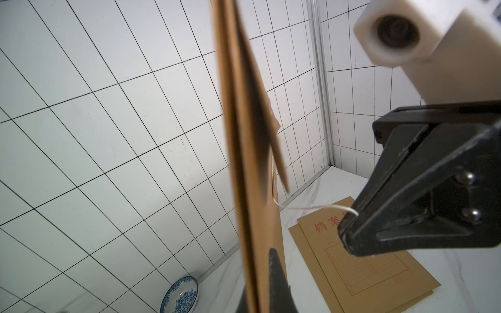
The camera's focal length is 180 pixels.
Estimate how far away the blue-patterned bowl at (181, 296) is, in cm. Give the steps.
Physical size ≈ 10.2 cm
Edge pixels: (166, 294), (198, 294)
Size in pixels = 198 - 166 = 32 px
Depth = focal length × physical size / size in pixels = 180 × 10.2 / 32 = 57.4 cm
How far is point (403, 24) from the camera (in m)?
0.082
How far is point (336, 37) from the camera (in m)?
0.630
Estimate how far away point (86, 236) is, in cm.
43.6
